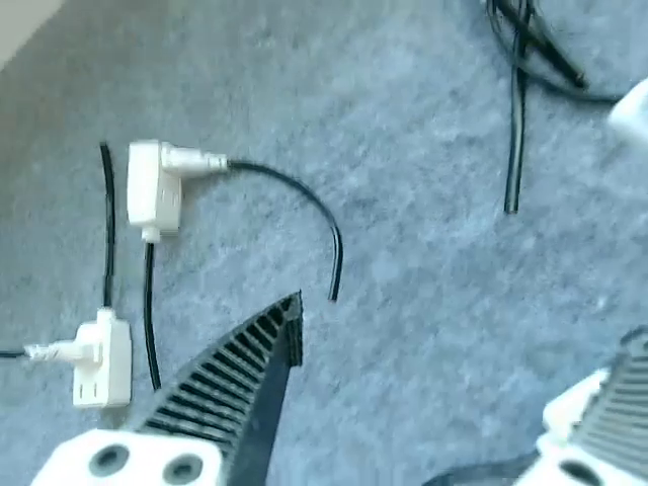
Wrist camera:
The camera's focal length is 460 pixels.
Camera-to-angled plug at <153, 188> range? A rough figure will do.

I'd estimate 26 cm.

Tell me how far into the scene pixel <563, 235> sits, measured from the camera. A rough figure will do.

Close to 19 cm.

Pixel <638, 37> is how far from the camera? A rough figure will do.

Looks like 19 cm.

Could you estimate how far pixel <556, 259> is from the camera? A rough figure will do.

Close to 19 cm.

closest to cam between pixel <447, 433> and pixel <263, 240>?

Pixel <447, 433> is the nearer one.

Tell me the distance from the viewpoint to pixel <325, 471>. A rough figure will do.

That's 21 cm.

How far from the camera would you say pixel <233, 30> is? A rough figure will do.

Roughly 29 cm from the viewpoint.

